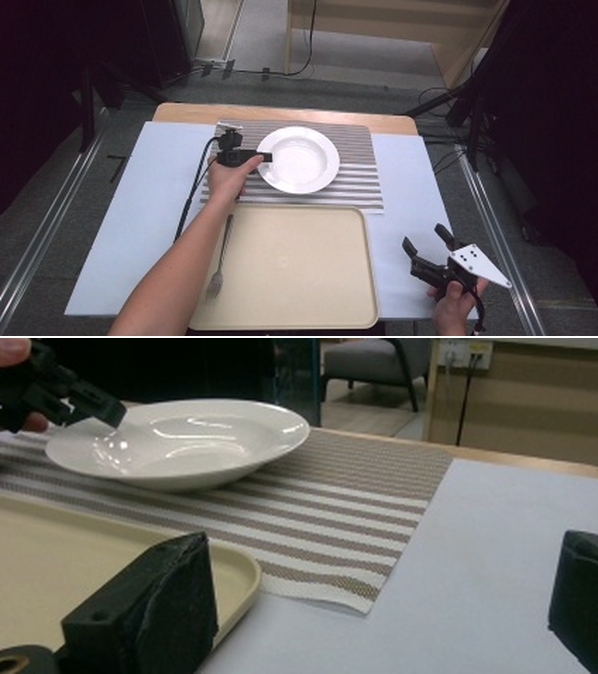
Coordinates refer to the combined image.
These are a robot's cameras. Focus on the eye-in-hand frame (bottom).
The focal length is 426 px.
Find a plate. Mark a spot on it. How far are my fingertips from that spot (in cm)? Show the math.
Where the fingertips would meet: at (386, 597), depth ≈ 11.2 cm
Plate: at (179, 438), depth ≈ 42.4 cm
Ahead = object depth - fingertip depth = 42.4 - 11.2 = 31.2 cm
Right of the fingertips ≈ -18.3 cm
Down from the fingertips ≈ -13.6 cm
Straight-line distance = sqrt(ahead^2 + right^2 + down^2) = sqrt(31.2^2 + (-18.3)^2 + (-13.6)^2) = 38.6 cm
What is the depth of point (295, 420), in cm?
40.5
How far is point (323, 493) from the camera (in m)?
0.352
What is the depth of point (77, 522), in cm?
28.5
